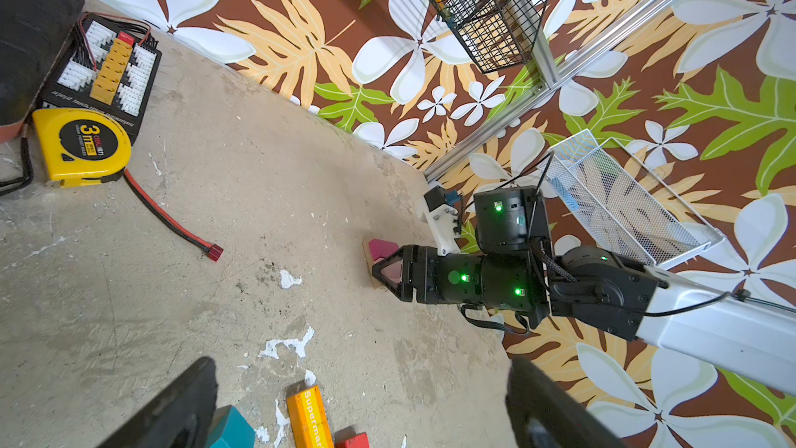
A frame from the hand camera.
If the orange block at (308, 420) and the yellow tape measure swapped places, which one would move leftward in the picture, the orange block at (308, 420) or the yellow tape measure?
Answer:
The orange block
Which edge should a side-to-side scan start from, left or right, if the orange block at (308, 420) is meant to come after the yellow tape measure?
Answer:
Left
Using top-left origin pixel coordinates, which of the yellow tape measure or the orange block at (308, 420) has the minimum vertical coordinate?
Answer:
The yellow tape measure
